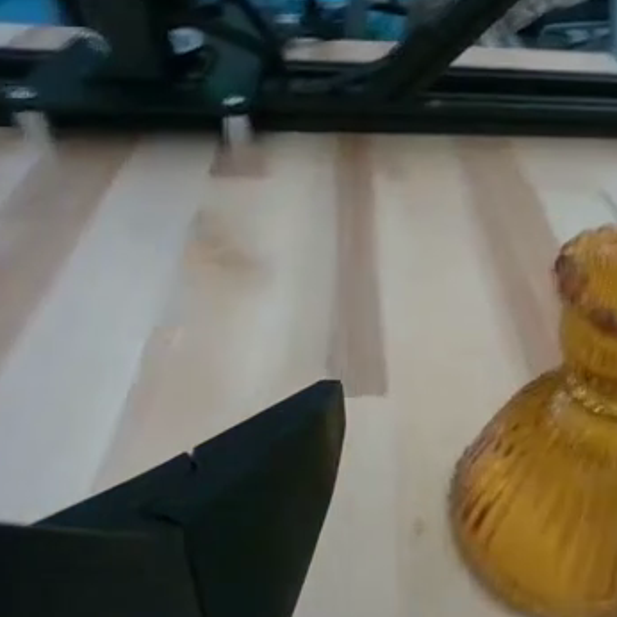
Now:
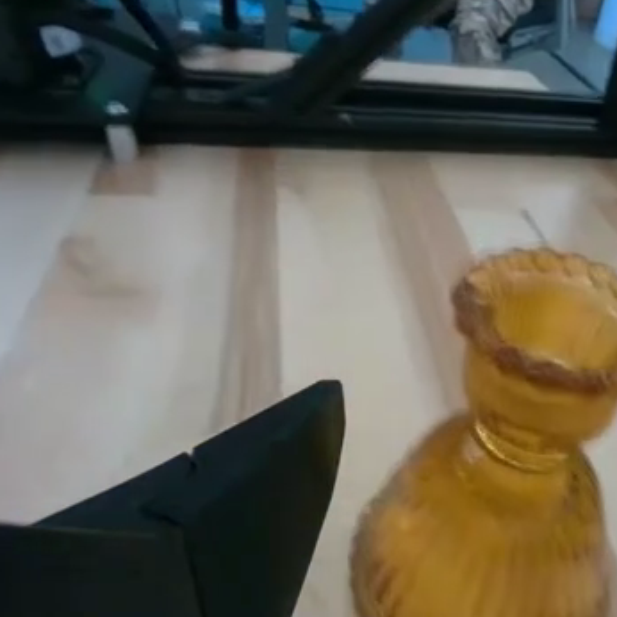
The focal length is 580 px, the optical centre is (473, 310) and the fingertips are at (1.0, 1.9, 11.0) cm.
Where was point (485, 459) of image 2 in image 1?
[574, 409]
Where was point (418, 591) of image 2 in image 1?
[509, 524]
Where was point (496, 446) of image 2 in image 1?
[585, 397]
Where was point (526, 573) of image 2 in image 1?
[607, 512]
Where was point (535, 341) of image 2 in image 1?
out of view
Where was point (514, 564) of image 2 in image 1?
[596, 503]
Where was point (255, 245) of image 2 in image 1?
[356, 223]
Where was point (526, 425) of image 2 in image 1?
[614, 378]
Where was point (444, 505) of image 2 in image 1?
[534, 450]
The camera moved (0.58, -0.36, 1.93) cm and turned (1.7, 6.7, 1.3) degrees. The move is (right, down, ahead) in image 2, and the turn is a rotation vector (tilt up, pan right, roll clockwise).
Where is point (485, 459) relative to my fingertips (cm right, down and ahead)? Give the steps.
In image 1: (574, 409)
Lens distortion: small
Without the rotation = (574, 409) rotated by (-1.7, -6.7, -1.3) degrees = (508, 424)
Disparity in y = 424 − 459 = -35 px
Pixels from centre = 424 − 310 = 114 px
Depth = (focal length × move down − pixels from centre × move ahead) ÷ disparity = (580 × (-0.36) − 114 × 1.93) ÷ (-35) = (-208.8 − 220.02) ÷ (-35) = -428.82 ÷ (-35) = 12.3 cm
Right of the camera = (x − centre x) × depth ÷ focal length = (485 − 473) × 12.3 ÷ 580 = 0.3 cm
Down from the camera = (y − centre y) × depth ÷ focal length = (459 − 310) × 12.3 ÷ 580 = 3.2 cm
Offset = (right, down, depth) − fingertips = (0.3, 3.2, 12.3) − (1.0, 1.9, 11.0) = (-0.7, 1.3, 1.3) cm
Between the fingers? maybe
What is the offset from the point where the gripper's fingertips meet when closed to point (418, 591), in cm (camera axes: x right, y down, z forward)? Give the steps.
In image 1: (509, 524)
Lens distortion: small
Without the rotation = (509, 524) rotated by (-1.7, -6.7, -1.3) degrees = (446, 543)
Disparity in y = 543 − 591 = -48 px
Pixels from centre = 543 − 310 = 233 px
Depth = (focal length × move down − pixels from centre × move ahead) ÷ disparity = (580 × (-0.36) − 233 × 1.93) ÷ (-48) = (-208.8 − 449.69) ÷ (-48) = -658.49 ÷ (-48) = 13.7 cm
Right of the camera = (x − centre x) × depth ÷ focal length = (418 − 473) × 13.7 ÷ 580 = -1.3 cm
Down from the camera = (y − centre y) × depth ÷ focal length = (591 − 310) × 13.7 ÷ 580 = 6.6 cm
Offset = (right, down, depth) − fingertips = (-1.3, 6.6, 13.7) − (1.0, 1.9, 11.0) = (-2.3, 4.7, 2.7) cm
Between the fingers? no
